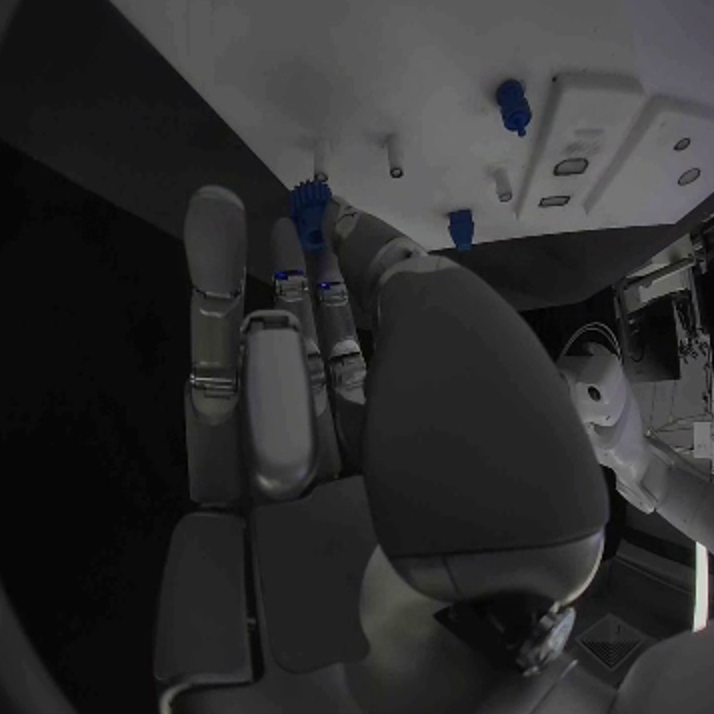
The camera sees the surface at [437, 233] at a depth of 226 mm.
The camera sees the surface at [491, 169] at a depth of 141 mm.
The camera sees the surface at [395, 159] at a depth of 122 mm.
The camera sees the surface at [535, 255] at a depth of 276 mm.
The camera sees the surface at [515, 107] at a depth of 83 mm.
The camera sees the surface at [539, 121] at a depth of 98 mm.
